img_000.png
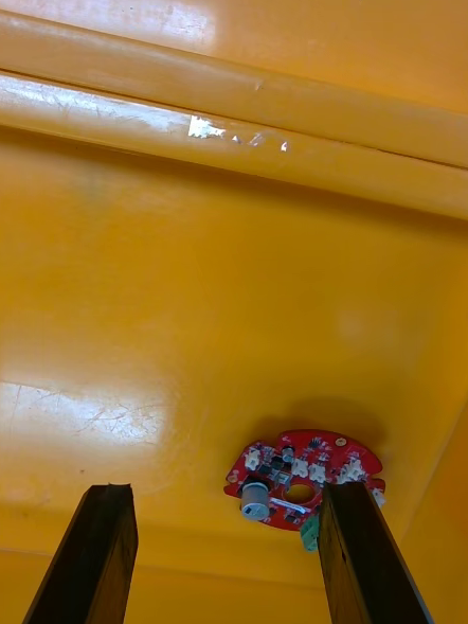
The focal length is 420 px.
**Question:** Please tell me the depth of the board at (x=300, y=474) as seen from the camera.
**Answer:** Along the camera's viewing axis, the board at (x=300, y=474) is 24.0cm out.

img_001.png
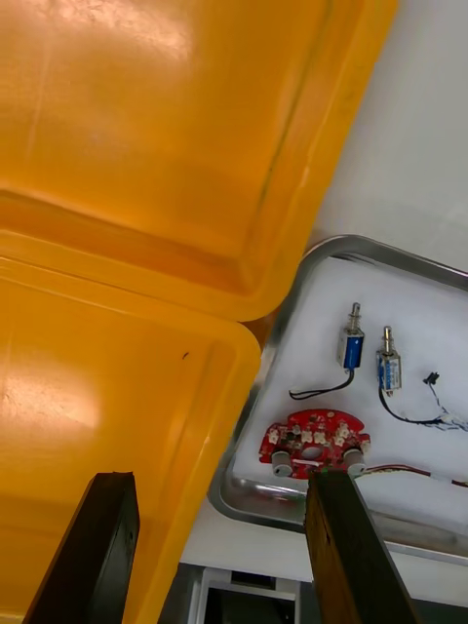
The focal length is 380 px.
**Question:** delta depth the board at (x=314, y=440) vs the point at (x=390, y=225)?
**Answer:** The additional distance from the camera to the board at (x=314, y=440), beyond the point at (x=390, y=225), is 4.4cm.

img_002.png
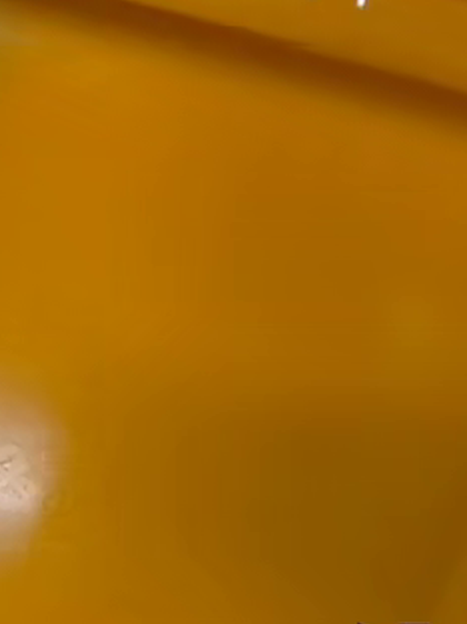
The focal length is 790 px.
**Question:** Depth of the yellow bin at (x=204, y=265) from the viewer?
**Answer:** Looking through the camera, the yellow bin at (x=204, y=265) is about 22.5cm away.

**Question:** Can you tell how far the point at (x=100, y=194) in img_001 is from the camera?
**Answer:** The depth of the point at (x=100, y=194) in img_001 is 25.6cm.

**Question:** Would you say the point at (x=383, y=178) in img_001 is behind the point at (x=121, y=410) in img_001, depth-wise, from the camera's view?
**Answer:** no

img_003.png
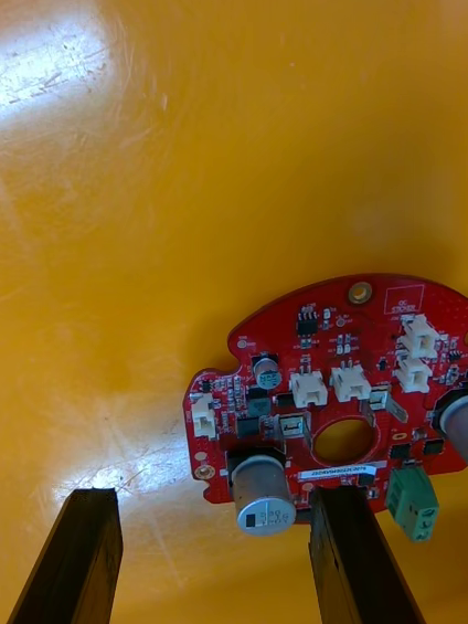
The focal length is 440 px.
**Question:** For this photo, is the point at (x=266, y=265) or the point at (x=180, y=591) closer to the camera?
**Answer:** From the camera's viewpoint, the closer of the point at (x=266, y=265) and the point at (x=180, y=591) is the point at (x=266, y=265).

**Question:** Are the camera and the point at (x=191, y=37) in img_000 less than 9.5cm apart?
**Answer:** no

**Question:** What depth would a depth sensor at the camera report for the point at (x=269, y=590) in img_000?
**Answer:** The point at (x=269, y=590) in img_000 appears at a camera distance of 29.6cm.

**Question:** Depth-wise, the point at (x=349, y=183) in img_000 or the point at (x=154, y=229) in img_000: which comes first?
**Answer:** Between the point at (x=349, y=183) in img_000 and the point at (x=154, y=229) in img_000, the one closer to the camera is the point at (x=349, y=183) in img_000.

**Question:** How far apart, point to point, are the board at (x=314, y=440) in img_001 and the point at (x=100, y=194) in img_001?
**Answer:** The point at (x=100, y=194) in img_001 lies at a distance from the board at (x=314, y=440) in img_001 of about 25.5cm.

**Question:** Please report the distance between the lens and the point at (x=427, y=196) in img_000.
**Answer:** The camera sees the point at (x=427, y=196) in img_000 at a depth of 13.6cm.

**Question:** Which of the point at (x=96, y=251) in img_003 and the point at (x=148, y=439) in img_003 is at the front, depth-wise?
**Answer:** The nearer to the camera, of the point at (x=96, y=251) in img_003 and the point at (x=148, y=439) in img_003, is the point at (x=96, y=251) in img_003.

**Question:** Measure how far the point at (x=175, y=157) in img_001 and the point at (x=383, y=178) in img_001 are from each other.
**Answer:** The distance separating the point at (x=175, y=157) in img_001 and the point at (x=383, y=178) in img_001 is roughly 14.3cm.

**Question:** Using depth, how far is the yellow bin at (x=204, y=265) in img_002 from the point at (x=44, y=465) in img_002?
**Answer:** In the real scene, the yellow bin at (x=204, y=265) in img_002 and the point at (x=44, y=465) in img_002 are separated by 8.5cm, point to point.

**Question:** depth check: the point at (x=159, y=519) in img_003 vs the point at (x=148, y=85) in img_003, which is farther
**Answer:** As for the point at (x=159, y=519) in img_003 and the point at (x=148, y=85) in img_003, the farther away is the point at (x=159, y=519) in img_003.

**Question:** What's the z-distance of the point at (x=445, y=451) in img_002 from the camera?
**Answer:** Looking through the camera, the point at (x=445, y=451) in img_002 is about 25.6cm away.

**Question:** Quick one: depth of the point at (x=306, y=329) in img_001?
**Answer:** The distance between the camera and the point at (x=306, y=329) in img_001 comes out to 29.7cm.

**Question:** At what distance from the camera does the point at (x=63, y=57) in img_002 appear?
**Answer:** The point at (x=63, y=57) in img_002 sits 19.8cm from the camera.

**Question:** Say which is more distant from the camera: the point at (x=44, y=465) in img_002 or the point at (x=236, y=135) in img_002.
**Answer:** Between the point at (x=44, y=465) in img_002 and the point at (x=236, y=135) in img_002, the object deeper in the scene is the point at (x=44, y=465) in img_002.

